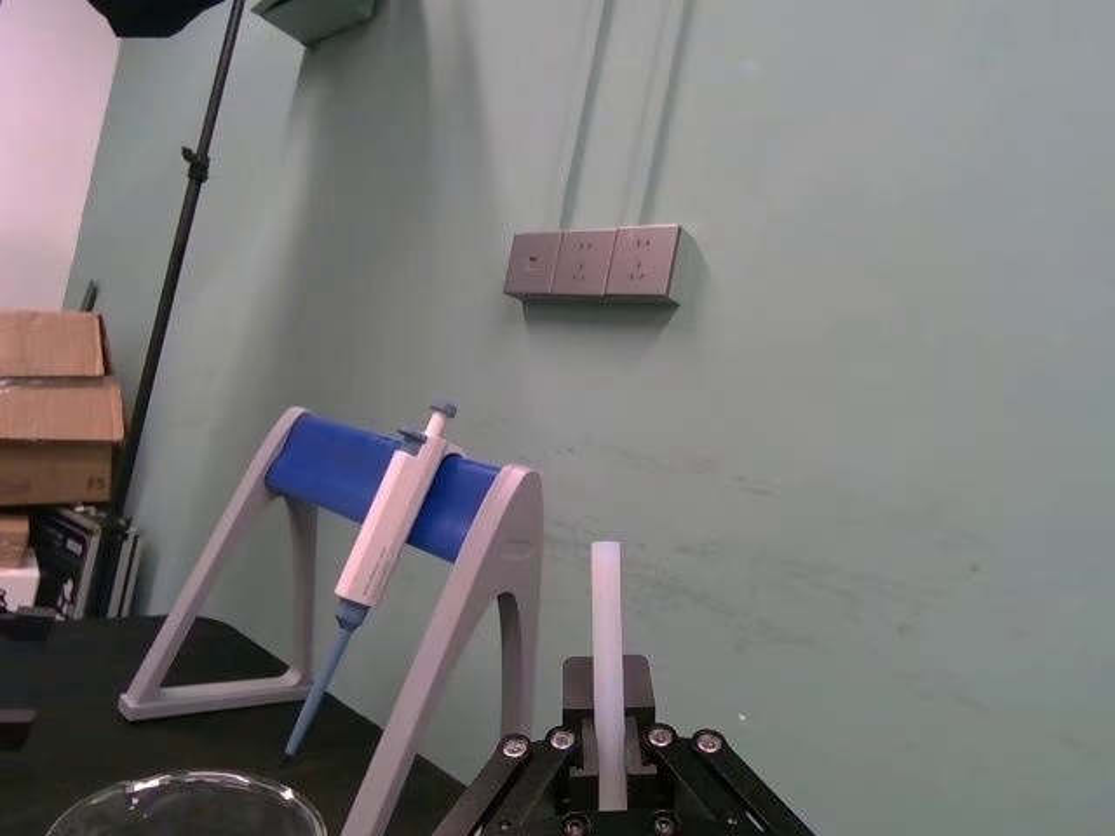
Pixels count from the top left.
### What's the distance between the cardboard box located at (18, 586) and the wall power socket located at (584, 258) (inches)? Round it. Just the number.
57

